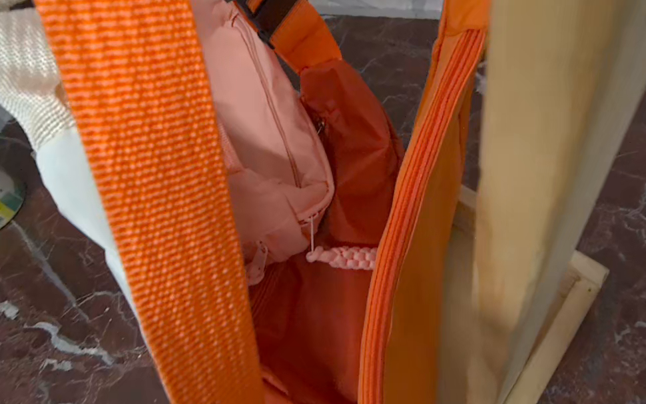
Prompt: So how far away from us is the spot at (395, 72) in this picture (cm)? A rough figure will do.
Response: about 54cm

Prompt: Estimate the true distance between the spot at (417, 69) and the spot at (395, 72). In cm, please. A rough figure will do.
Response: about 3cm

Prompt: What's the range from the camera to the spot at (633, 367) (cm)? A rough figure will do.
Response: about 33cm

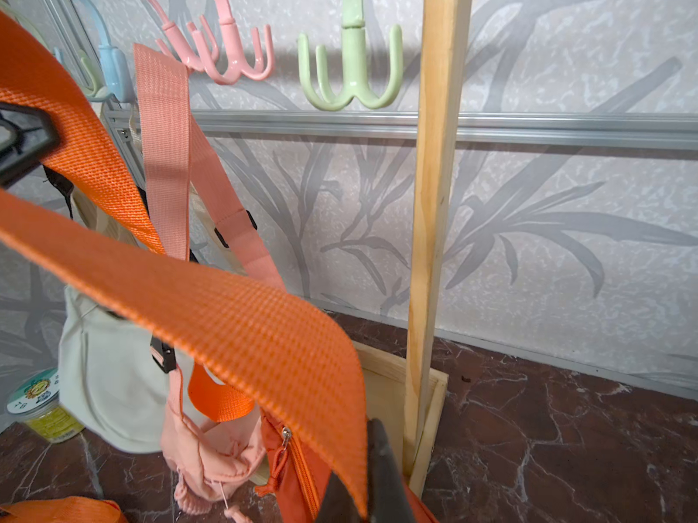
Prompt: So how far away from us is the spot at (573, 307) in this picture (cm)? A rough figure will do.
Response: about 50cm

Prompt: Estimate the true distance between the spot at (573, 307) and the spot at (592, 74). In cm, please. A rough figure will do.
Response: about 34cm

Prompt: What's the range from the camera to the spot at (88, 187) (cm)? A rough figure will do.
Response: about 16cm

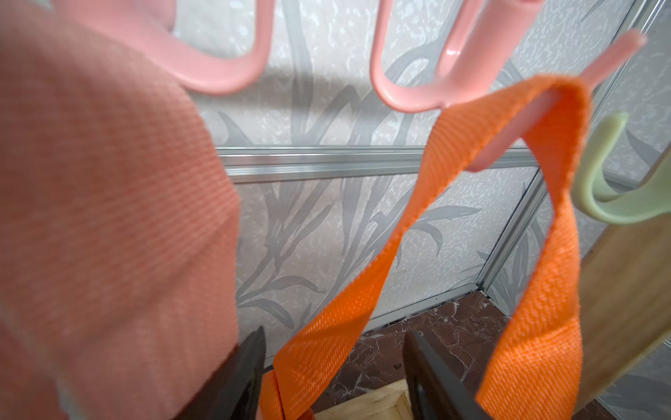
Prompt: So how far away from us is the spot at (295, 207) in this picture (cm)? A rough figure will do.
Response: about 34cm

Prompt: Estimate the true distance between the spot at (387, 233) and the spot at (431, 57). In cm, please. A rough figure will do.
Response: about 28cm

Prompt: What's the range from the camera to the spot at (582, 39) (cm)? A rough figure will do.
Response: about 42cm

